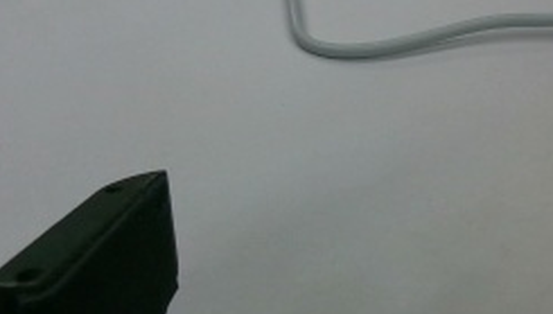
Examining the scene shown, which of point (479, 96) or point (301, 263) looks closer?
point (301, 263)

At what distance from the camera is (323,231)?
19.3 centimetres

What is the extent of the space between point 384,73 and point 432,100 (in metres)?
0.030

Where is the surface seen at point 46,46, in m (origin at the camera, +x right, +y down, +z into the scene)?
(-0.131, -0.064, 0.303)

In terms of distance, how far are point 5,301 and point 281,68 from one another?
209 mm

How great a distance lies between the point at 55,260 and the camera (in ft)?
0.233

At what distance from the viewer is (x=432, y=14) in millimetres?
273

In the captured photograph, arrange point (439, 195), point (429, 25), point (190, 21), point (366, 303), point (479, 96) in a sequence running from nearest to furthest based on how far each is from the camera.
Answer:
point (366, 303) < point (439, 195) < point (479, 96) < point (429, 25) < point (190, 21)

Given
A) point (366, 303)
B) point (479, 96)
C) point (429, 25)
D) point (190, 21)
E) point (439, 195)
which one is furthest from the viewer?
point (190, 21)

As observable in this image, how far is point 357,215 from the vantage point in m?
0.195

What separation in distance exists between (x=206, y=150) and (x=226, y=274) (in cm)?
6.5

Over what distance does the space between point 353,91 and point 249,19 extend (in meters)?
0.090

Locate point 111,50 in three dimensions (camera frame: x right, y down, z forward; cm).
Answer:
(-9.1, -6.0, 29.3)

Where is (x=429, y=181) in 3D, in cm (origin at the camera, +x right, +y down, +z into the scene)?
(6.5, 1.0, 19.9)

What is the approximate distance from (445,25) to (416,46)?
2.7cm

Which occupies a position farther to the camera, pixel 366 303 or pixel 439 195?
pixel 439 195

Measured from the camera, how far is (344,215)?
0.196 metres

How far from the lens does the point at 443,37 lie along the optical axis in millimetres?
255

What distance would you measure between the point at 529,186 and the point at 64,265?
0.178 meters

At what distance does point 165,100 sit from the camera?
10.13 inches

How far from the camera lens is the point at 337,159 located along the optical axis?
215 millimetres

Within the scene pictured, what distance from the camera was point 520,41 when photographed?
0.813 feet
